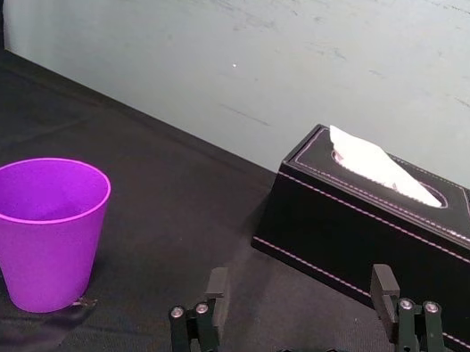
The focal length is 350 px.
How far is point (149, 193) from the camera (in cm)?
35.1
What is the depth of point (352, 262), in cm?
30.1
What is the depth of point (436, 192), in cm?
33.2
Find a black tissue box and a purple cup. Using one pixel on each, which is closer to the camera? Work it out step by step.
Black tissue box: pixel (391, 236), depth ≈ 27.9 cm
Purple cup: pixel (47, 231), depth ≈ 17.8 cm
Compare the depths: 17.8 < 27.9
Answer: purple cup
